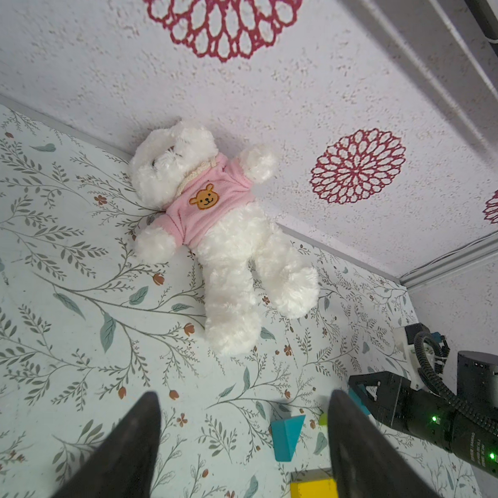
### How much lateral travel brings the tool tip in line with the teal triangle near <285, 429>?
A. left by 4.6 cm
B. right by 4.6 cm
B.

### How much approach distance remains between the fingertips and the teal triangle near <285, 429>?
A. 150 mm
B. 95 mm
A.

